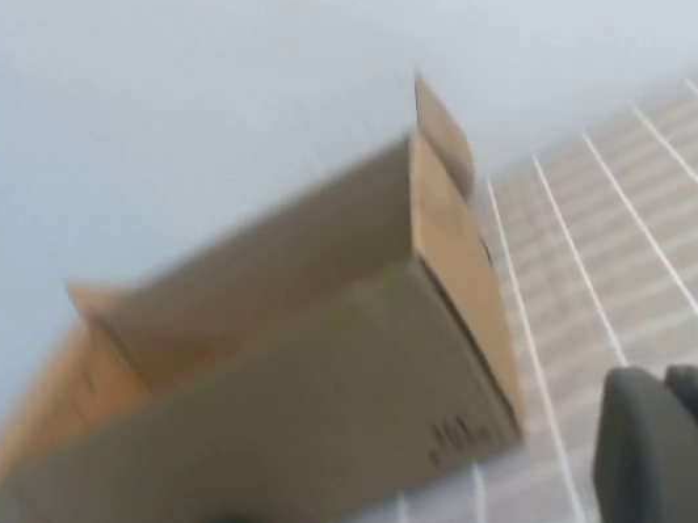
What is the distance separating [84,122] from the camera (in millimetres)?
759

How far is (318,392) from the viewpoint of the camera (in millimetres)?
424

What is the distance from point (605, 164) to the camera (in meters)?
0.66

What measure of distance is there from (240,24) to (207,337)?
10.97 inches

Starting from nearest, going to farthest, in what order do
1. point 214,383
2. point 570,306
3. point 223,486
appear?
1. point 214,383
2. point 223,486
3. point 570,306

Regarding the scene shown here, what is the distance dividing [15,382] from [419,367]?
0.68m

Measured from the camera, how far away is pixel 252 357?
415mm

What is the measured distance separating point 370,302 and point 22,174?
0.53 m

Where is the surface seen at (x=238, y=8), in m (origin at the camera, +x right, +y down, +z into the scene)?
(-0.097, -0.221, 0.698)

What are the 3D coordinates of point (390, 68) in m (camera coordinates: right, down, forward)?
(0.038, -0.176, 0.723)

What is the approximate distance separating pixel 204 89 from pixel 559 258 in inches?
14.44

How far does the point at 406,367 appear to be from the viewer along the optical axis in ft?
1.36

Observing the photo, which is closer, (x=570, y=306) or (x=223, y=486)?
(x=223, y=486)

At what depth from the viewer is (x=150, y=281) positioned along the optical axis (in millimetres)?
640

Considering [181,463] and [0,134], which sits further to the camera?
[0,134]

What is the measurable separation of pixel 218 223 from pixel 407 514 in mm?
444

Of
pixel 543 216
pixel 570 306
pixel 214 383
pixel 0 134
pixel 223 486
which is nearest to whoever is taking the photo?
pixel 214 383

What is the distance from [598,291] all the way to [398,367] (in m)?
0.17

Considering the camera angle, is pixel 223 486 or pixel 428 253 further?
pixel 223 486

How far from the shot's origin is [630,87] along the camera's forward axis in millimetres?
723

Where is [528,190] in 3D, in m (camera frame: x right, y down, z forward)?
(0.157, -0.062, 0.695)

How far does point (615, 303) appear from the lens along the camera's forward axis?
1.619 feet

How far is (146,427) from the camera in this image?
0.44 metres
